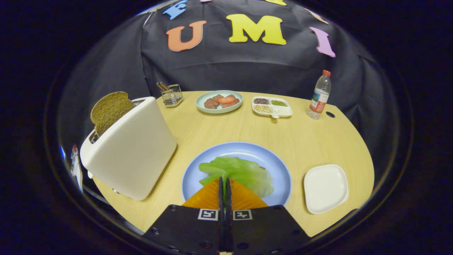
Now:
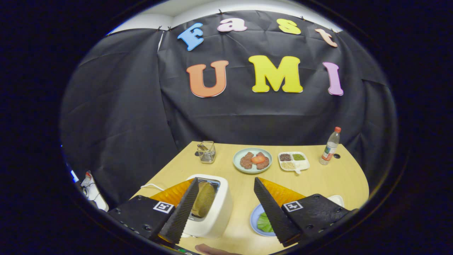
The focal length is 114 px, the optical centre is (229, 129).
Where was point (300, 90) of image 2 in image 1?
[284, 42]
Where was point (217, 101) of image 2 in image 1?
[192, 53]
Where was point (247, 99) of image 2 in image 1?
[223, 48]
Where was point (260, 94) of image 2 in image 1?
[237, 44]
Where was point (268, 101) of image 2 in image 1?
[246, 50]
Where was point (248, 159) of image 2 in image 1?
[214, 100]
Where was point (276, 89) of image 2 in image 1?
[255, 39]
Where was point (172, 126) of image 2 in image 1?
[151, 83]
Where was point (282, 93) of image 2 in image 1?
[262, 44]
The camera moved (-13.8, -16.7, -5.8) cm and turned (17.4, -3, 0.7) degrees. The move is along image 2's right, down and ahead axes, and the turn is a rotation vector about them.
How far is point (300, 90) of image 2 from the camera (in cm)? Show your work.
Same point in image 1: (284, 42)
Lens distortion: too large to triangulate
Depth by eye ≈ 63.8 cm
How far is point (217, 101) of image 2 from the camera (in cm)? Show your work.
Same point in image 1: (192, 53)
Lens distortion: too large to triangulate
Depth by eye ≈ 80.4 cm
